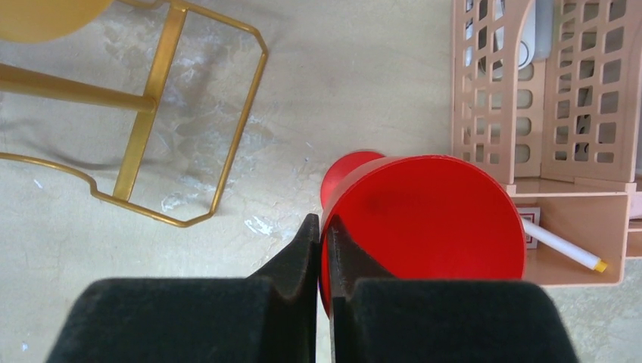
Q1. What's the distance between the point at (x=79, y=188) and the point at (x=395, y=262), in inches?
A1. 11.0 inches

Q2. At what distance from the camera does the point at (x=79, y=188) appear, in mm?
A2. 281 millimetres

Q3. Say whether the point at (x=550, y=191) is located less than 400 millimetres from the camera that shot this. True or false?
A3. true

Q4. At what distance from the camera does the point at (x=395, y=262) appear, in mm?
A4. 153 millimetres

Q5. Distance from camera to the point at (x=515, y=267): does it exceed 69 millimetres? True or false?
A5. true

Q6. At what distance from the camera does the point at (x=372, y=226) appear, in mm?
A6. 154 millimetres

